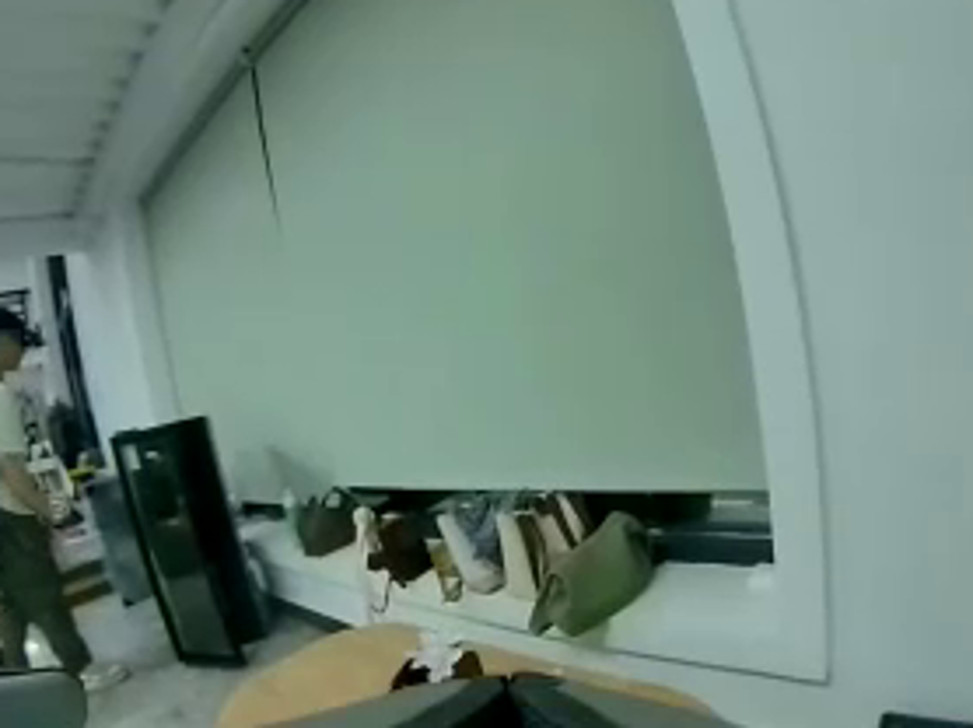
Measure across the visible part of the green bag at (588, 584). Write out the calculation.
Physical span ≈ 35.6 cm
Edge pixels: (533, 632), (646, 537)
Span in pixels = sqrt((646 - 533)^2 + (632 - 537)^2) = 148 px
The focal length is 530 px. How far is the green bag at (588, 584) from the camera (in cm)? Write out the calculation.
Depth = focal length * physical span / span in pixels = 530 * 35.6 / 148 = 127.5 cm
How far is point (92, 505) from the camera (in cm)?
266.0
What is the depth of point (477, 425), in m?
1.567
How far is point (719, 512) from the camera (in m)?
1.437
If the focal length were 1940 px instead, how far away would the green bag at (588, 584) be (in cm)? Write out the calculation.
Depth = focal length * physical span / span in pixels = 1940 * 35.6 / 148 = 466.6 cm
